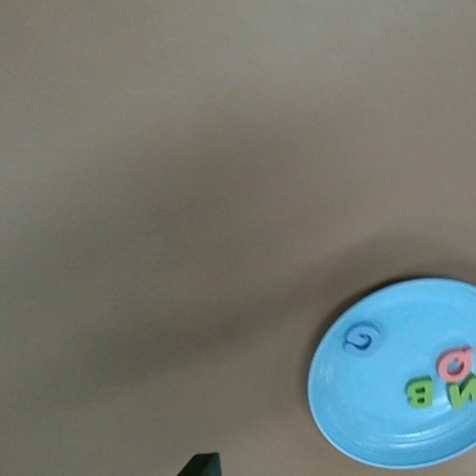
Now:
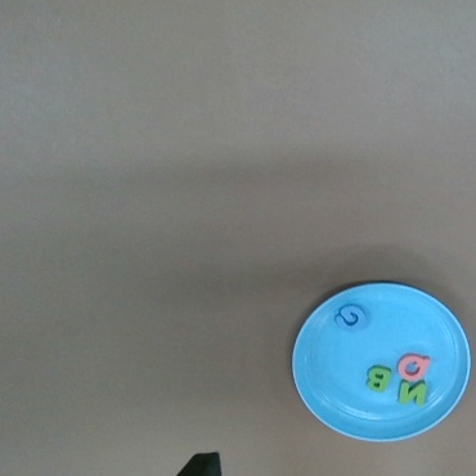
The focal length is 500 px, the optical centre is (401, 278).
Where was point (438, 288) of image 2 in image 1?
[452, 265]
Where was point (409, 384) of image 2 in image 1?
[458, 384]
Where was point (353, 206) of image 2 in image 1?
[311, 208]
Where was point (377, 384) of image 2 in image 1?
[421, 399]
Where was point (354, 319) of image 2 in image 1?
[366, 340]
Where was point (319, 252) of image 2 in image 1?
[293, 279]
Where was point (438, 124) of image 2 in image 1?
[379, 60]
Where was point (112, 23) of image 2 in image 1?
out of view
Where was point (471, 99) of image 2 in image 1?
[410, 10]
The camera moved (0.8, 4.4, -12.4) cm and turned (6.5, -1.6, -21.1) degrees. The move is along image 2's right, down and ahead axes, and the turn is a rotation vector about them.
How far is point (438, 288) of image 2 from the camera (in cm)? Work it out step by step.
In image 1: (452, 265)
Lens distortion: small
Corrected for the turn = (452, 265) rotated by (-6.5, 1.6, 21.1) degrees = (457, 343)
Shift in y = 343 - 288 = 55 px
Pixels from centre = 343 - 278 = 65 px
Depth = (focal length * move down - pixels from centre * move ahead) / shift = (500 * 4.4 - 65 * (-12.4)) / 55 = (2200 - (-806)) / 55 = 3006 / 55 = 54.7 cm
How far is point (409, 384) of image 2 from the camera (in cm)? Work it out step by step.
In image 1: (458, 384)
Lens distortion: small
Corrected for the turn = (458, 384) rotated by (-6.5, 1.6, 21.1) degrees = (420, 461)
Shift in y = 461 - 384 = 77 px
Pixels from centre = 461 - 278 = 183 px
Depth = (focal length * move down - pixels from centre * move ahead) / shift = (500 * 4.4 - 183 * (-12.4)) / 77 = (2200 - (-2269.2)) / 77 = 4469.2 / 77 = 58.0 cm
